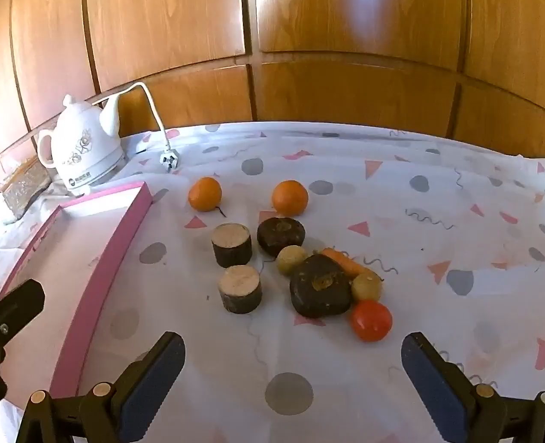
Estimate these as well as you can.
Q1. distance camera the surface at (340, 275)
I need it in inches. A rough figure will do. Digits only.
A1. 7

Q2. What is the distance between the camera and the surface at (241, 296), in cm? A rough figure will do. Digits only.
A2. 18

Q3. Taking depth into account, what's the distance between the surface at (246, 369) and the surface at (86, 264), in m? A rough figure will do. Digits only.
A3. 0.22

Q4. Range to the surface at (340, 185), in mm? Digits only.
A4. 328

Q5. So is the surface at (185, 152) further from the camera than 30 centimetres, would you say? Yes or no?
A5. yes

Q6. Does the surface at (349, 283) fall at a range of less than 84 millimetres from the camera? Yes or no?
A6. no

